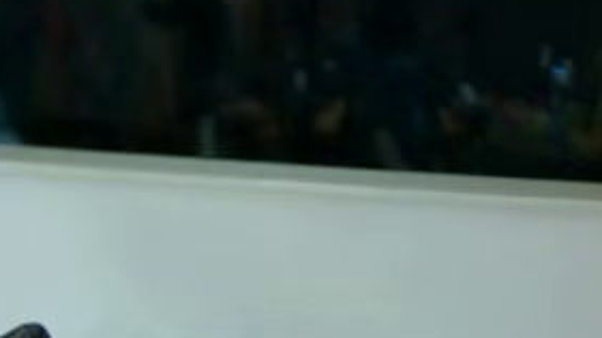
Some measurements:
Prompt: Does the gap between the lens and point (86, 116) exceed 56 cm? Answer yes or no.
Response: yes

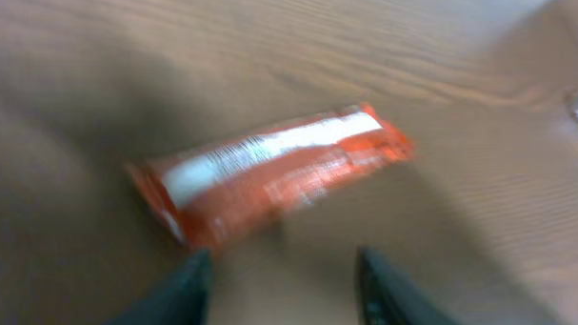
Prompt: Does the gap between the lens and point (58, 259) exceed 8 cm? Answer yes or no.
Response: yes

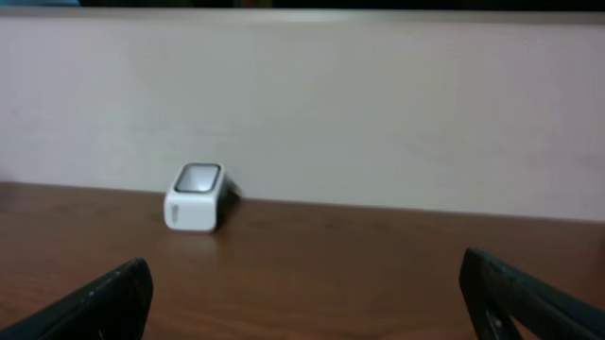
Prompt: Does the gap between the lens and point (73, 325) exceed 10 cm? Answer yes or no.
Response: no

